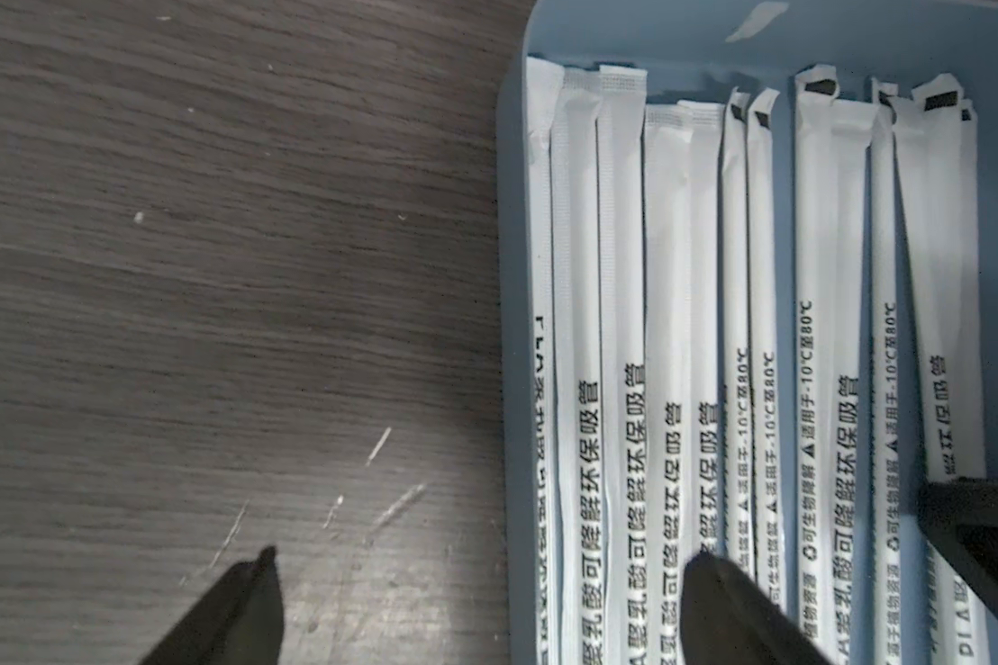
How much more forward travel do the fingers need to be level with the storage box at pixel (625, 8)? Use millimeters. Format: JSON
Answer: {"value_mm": 109}
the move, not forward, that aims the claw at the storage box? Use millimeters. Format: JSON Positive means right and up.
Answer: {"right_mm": 43, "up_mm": 71}
